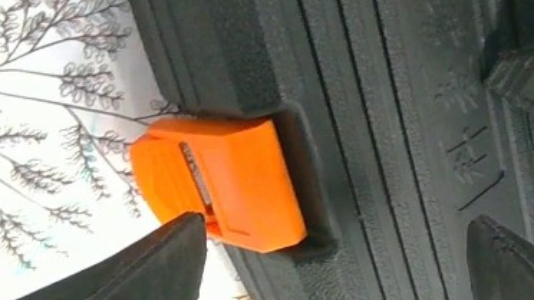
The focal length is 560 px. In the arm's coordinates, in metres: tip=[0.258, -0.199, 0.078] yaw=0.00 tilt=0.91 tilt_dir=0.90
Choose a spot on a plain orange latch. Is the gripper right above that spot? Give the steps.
Plain orange latch: at (218, 170)
Where the gripper would land: (325, 223)
Offset right in the image ~ -0.025 m
Offset up in the image ~ 0.016 m
Image right, in the arm's axes = (cos(yaw), sin(yaw)) = (cos(0.00), sin(0.00)) = (1.000, 0.000)
Image up, in the arm's axes = (-sin(yaw), cos(yaw)) = (0.000, 1.000)
Move = offset right * image right + offset up * image up = -0.025 * (1.000, 0.000) + 0.016 * (0.000, 1.000) = (-0.025, 0.016) m
Goal = tip + move = (0.258, -0.199) + (-0.025, 0.016) = (0.233, -0.183) m
Distance to move = sqrt((-0.025)**2 + 0.016**2) = 0.030 m
Lined up (within 0.02 m)? 0.030 >= 0.02, so no
